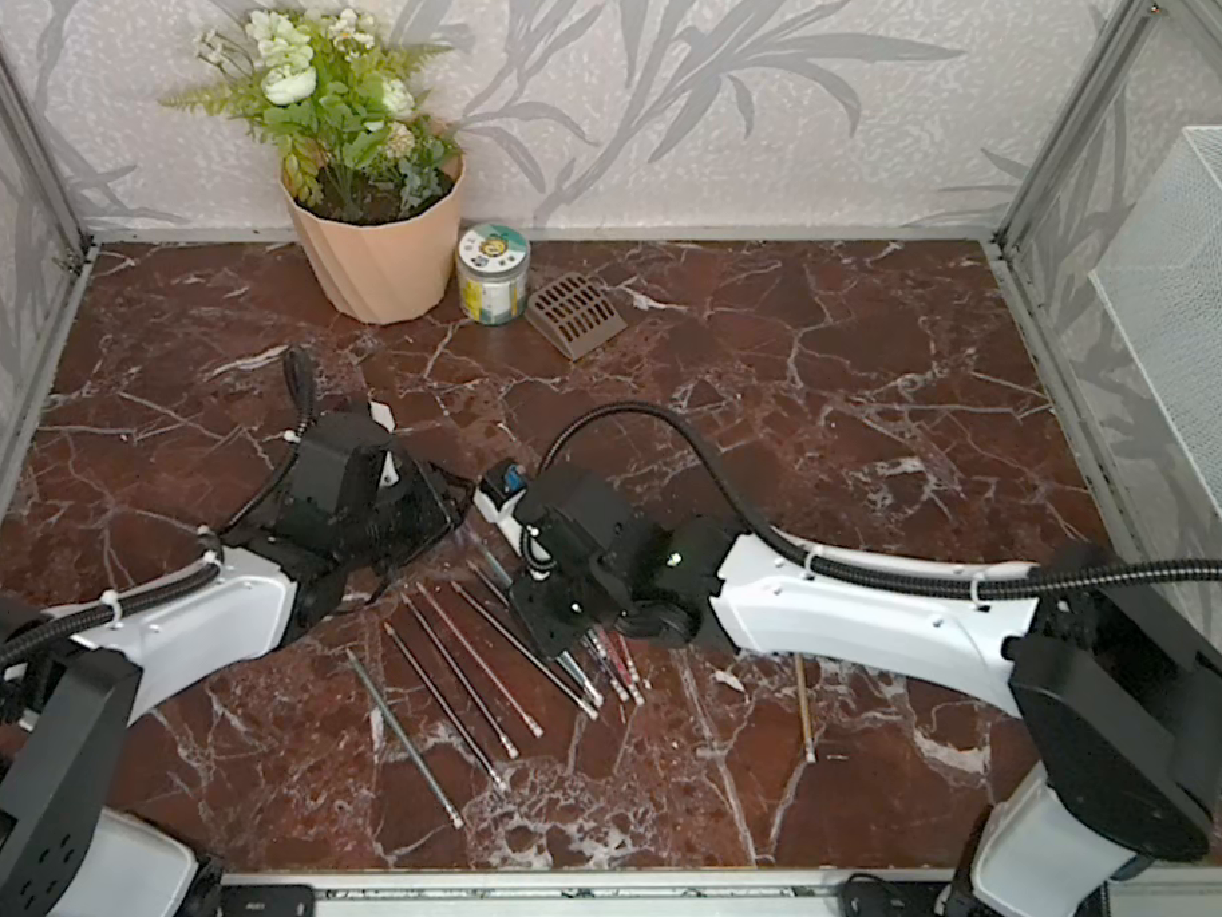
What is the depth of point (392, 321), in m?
1.139
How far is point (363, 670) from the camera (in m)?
0.883
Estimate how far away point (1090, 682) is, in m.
0.446
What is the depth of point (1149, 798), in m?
0.444
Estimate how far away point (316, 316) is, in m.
1.153
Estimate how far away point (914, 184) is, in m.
1.222
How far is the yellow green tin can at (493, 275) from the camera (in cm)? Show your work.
True size: about 11.5 cm
Endpoints: (493, 225), (493, 325)
Size in the image = 325 - 225 = 100 px
Focal length: about 990 px
Distance from the camera = focal length * true size / size in the image = 990 * 11.5 / 100 = 113.8 cm
